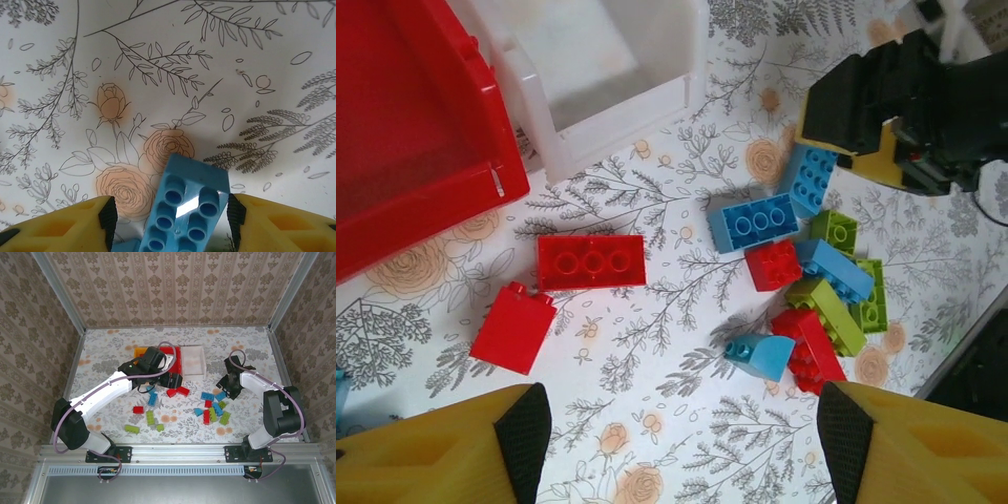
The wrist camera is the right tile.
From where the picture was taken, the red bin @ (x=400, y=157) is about 22.6 centimeters away.
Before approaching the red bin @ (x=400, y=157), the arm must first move 15.6 centimeters to the left and 2.1 centimeters up.
